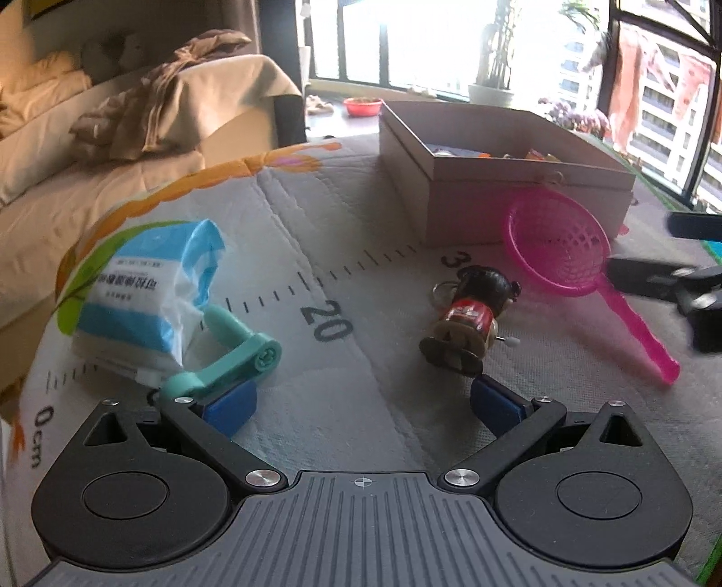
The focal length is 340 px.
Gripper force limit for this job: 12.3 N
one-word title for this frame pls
Tabletop

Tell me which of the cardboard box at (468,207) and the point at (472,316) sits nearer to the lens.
Pretty sure it's the point at (472,316).

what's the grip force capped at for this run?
Grip force is capped at 12.3 N.

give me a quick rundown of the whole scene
A gripper's two fingers are in the foreground over a light mat with ruler markings. On the mat are a blue and white packet, a teal plastic item, a small dark and red cylindrical object, a pink mesh scoop and an open box. Behind it there's a couch-like seat with fabric on it, plus bright windows and a potted plant.

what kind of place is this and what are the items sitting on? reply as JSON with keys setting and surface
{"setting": "indoor living area", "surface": "light mat with printed ruler markings"}

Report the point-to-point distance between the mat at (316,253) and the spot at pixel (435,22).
Approximately 114.3 inches.

